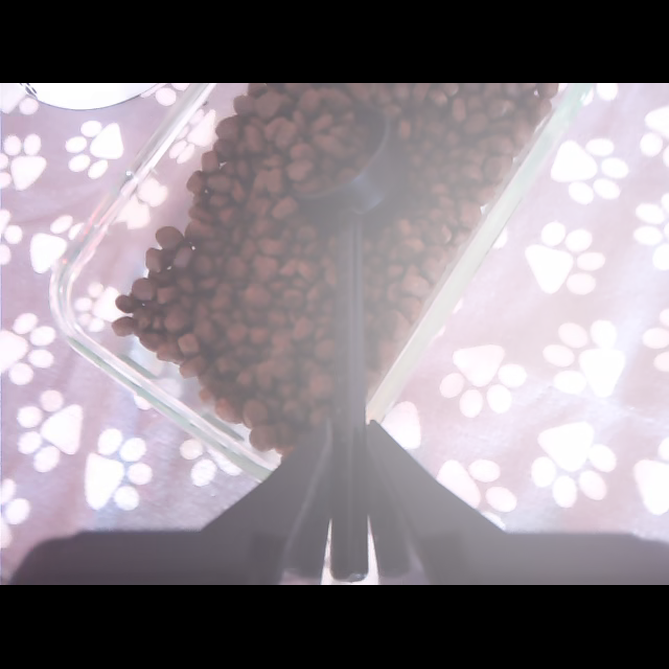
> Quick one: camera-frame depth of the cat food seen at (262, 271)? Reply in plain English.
Maybe 17.7 cm.
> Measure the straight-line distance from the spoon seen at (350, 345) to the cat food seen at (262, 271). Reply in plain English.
Straight line: 5.6 cm.
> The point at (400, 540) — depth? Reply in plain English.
Its depth is about 8.6 cm.
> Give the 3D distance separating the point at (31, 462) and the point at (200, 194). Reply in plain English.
My estimate is 14.2 cm.
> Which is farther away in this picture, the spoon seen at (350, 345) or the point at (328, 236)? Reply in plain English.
The point at (328, 236) is deeper.
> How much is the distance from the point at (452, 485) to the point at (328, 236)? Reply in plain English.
They're about 11.0 cm apart.
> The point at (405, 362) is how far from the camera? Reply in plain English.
The camera is 14.2 cm from the point at (405, 362).
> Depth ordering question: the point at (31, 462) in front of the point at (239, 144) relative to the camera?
no
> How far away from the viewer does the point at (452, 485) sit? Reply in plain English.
19.0 cm from the camera.
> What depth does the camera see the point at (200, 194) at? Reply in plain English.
Its depth is about 18.2 cm.
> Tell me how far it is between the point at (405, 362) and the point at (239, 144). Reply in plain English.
Best guess: 10.6 cm.
